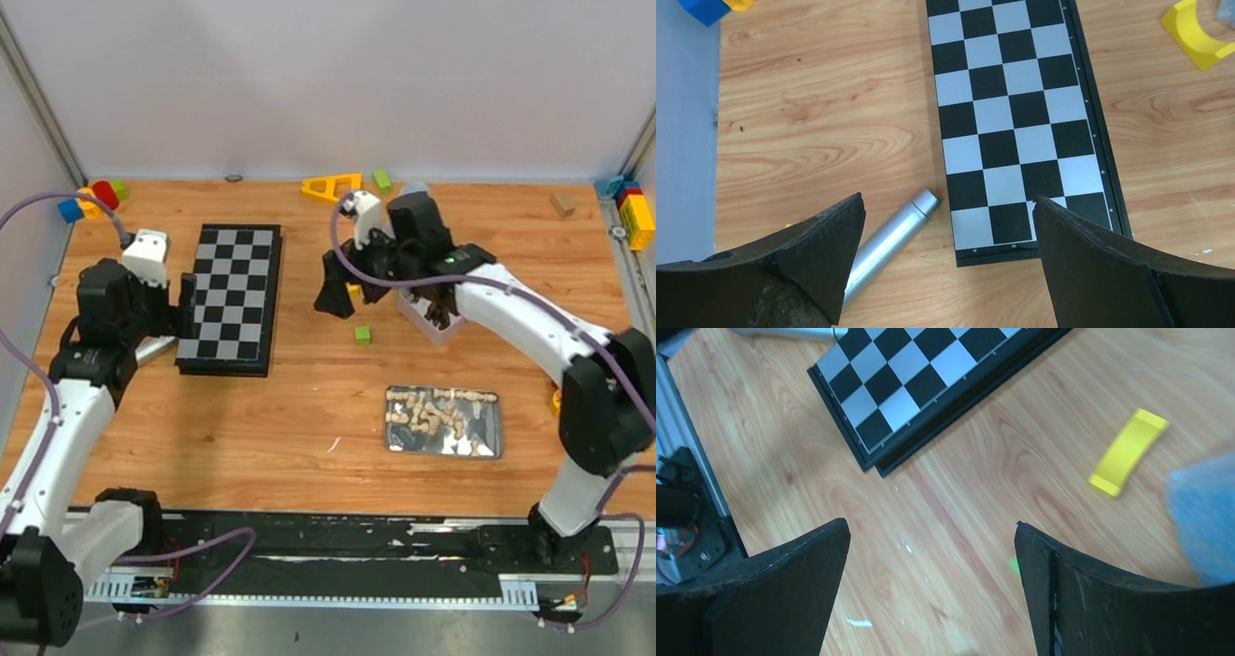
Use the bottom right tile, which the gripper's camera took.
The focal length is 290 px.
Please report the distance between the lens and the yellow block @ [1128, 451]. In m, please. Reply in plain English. The z-distance from the camera to the yellow block @ [1128, 451] is 0.260 metres.
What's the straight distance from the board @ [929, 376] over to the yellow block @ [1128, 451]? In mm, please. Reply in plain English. The real-world distance between the board @ [929, 376] and the yellow block @ [1128, 451] is approximately 201 millimetres.
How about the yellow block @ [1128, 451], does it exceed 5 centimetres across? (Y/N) N.
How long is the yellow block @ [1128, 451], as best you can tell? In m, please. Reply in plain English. The physical length of the yellow block @ [1128, 451] comes to roughly 0.078 metres.
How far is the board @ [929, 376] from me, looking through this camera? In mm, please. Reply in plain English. The board @ [929, 376] sits 299 millimetres from the camera.
